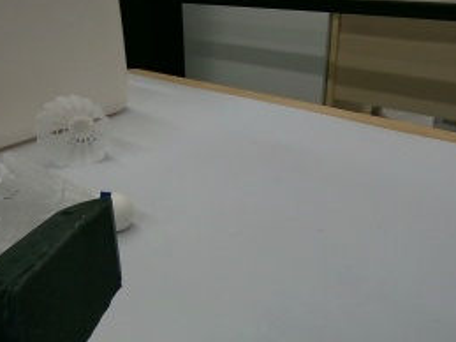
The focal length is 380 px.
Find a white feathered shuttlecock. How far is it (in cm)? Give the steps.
Position in the image: (71, 120)
Endpoints: (72, 96), (72, 164)
Apparent size = 164 − 96 = 68 px
Real size ≈ 6.1 cm
Depth = focal length × real size ÷ apparent size = 380 × 6.1 ÷ 68 = 34.1 cm
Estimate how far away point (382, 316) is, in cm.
19.4
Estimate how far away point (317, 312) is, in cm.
19.6
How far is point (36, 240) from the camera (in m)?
0.07
